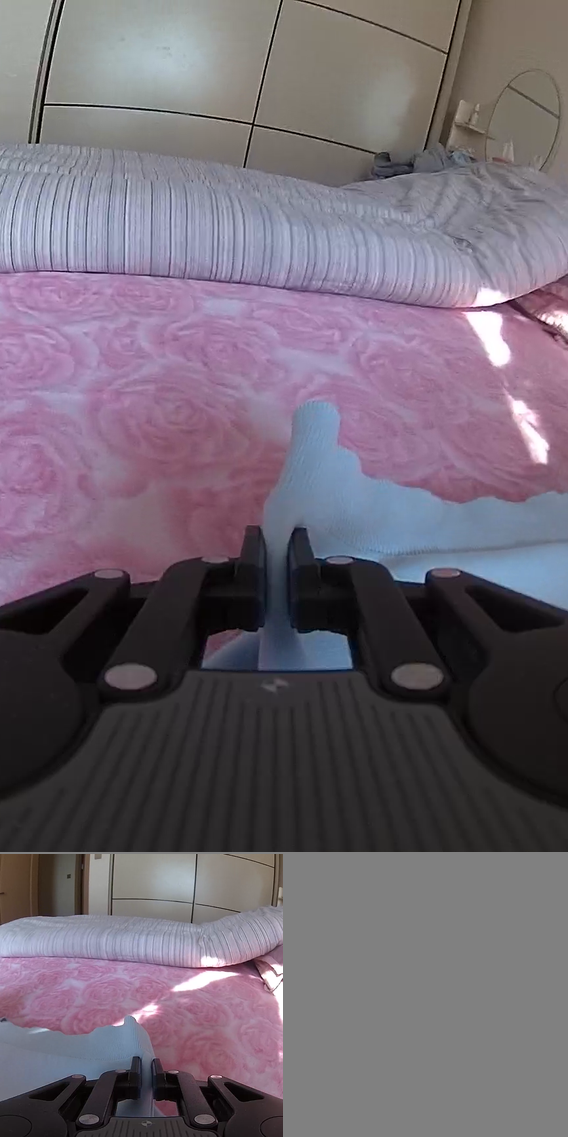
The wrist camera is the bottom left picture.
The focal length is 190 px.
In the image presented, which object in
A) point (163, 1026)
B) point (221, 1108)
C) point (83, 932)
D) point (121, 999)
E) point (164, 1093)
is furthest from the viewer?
point (83, 932)

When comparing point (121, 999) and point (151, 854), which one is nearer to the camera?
point (121, 999)

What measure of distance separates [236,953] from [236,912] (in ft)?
5.03

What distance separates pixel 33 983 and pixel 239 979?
61.6 cm

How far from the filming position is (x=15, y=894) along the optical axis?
177.1 cm

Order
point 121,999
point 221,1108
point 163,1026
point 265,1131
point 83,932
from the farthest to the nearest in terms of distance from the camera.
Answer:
point 83,932 > point 121,999 > point 163,1026 > point 221,1108 > point 265,1131

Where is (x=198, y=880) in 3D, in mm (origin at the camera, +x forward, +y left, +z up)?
(1694, -570, 1171)

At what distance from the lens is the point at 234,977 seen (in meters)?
0.57

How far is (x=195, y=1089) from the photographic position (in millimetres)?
74

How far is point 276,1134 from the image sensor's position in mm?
38

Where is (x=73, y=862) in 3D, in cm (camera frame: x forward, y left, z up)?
(266.9, 113.5, 231.1)

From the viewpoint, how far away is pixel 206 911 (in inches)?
71.25

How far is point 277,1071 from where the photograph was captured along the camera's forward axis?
0.23 m

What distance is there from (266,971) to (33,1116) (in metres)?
0.65

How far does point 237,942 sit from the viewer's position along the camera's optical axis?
21.36 inches

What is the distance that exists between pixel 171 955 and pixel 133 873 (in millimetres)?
1714

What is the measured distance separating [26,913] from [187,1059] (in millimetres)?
2598

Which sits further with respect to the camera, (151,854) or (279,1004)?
(151,854)

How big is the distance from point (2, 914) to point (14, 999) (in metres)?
2.03

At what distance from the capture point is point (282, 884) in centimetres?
135.0

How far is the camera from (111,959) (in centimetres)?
66.0

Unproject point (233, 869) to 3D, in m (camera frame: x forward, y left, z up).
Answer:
(1.540, -0.905, 1.296)

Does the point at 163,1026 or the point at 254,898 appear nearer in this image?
the point at 163,1026
